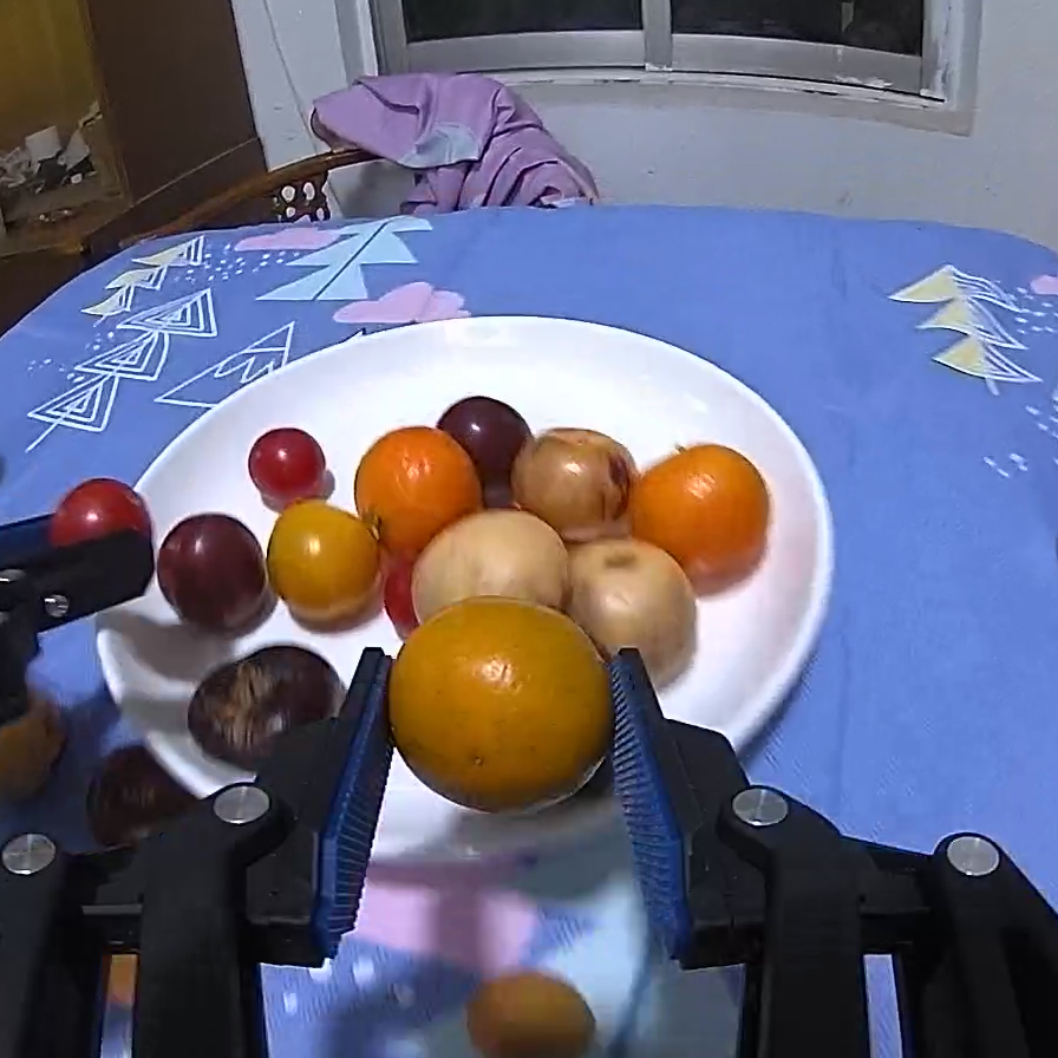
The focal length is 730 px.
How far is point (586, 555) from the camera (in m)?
0.209
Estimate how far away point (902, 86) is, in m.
1.059
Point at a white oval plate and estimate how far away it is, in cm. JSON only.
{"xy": [627, 386], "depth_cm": 31.0}
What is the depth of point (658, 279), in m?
0.425
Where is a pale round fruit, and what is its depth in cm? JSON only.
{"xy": [489, 552], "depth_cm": 18.6}
